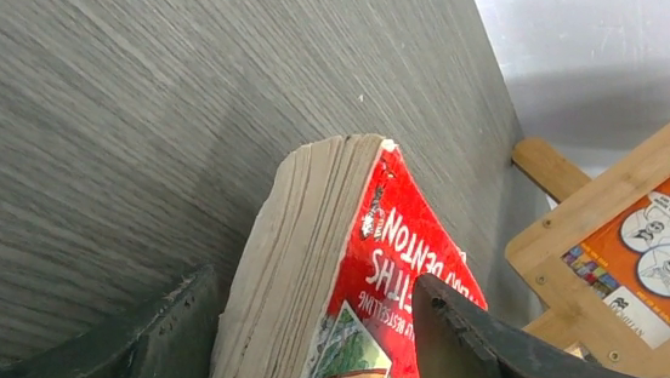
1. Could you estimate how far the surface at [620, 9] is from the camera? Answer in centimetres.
roughly 38.1 centimeters
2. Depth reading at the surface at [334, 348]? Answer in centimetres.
roughly 12.6 centimeters
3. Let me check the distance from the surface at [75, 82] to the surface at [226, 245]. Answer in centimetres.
roughly 6.3 centimeters
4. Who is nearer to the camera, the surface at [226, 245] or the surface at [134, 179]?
the surface at [134, 179]
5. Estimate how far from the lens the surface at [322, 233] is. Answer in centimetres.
roughly 13.1 centimeters
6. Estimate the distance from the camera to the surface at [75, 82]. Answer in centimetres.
roughly 11.8 centimeters
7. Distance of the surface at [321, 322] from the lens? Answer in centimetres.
roughly 12.1 centimeters
